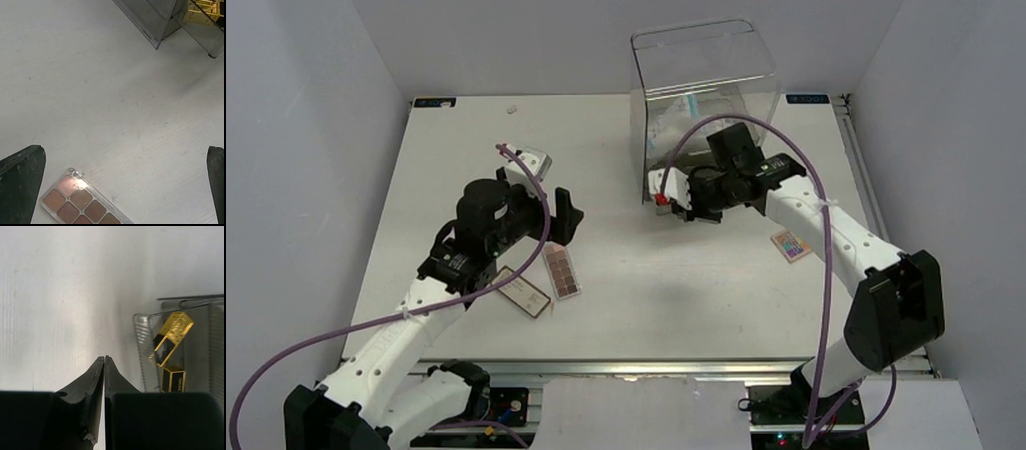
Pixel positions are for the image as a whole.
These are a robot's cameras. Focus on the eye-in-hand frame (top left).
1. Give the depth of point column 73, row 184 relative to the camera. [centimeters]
34.2 centimeters
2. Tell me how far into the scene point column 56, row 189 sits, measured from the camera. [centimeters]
33.9 centimeters
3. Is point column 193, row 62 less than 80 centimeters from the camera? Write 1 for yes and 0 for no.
1
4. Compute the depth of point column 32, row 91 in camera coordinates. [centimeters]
37.9 centimeters
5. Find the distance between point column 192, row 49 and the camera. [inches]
16.4 inches
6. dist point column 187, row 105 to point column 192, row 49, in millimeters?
87 millimeters
